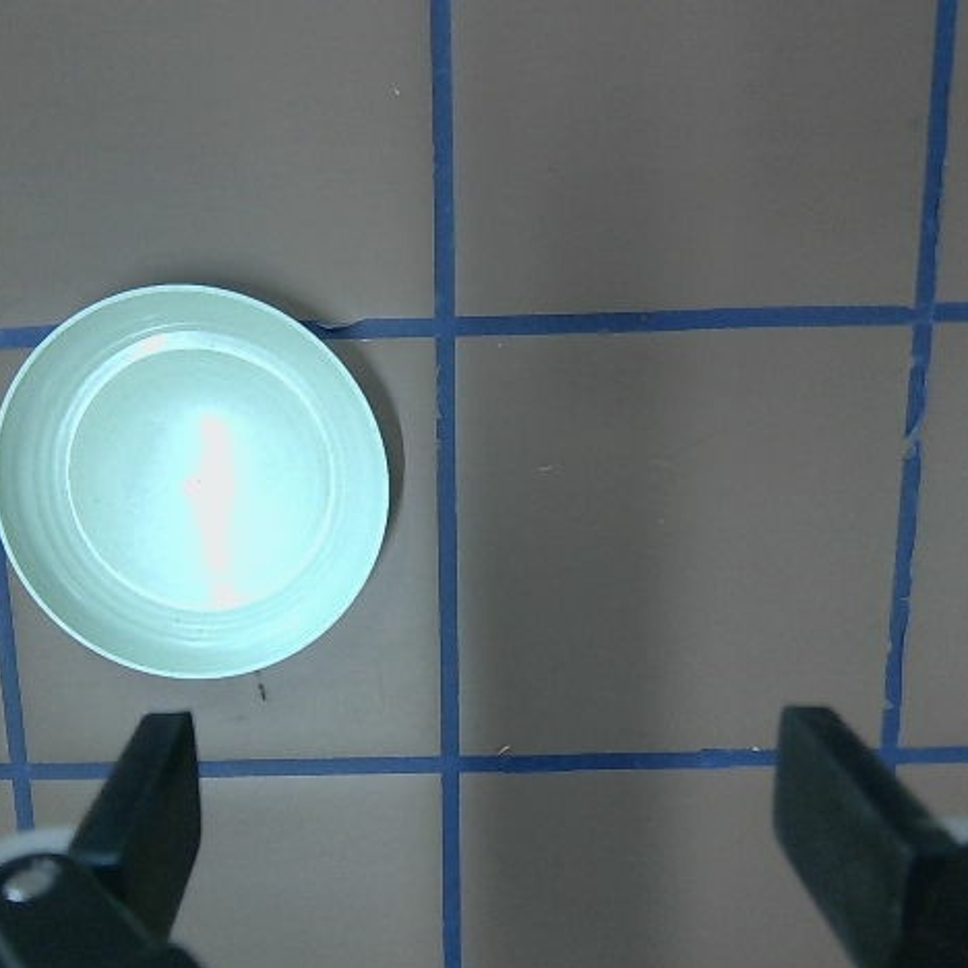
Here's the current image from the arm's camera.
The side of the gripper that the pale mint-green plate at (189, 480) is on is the left.
